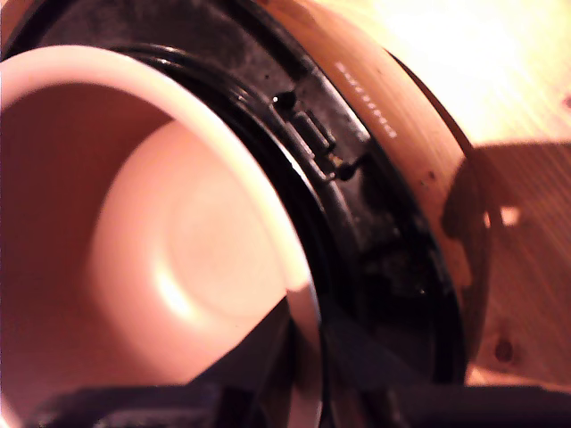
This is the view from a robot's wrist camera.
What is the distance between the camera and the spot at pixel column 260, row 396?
Maybe 8.0 centimetres.
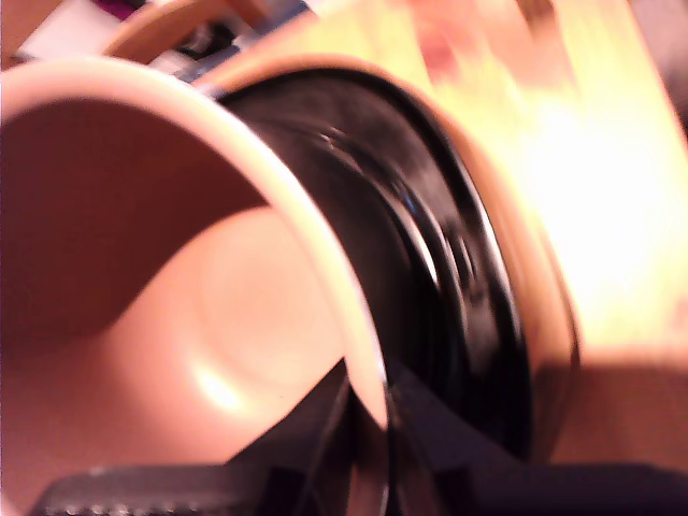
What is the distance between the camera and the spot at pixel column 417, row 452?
Maybe 8.5 centimetres.
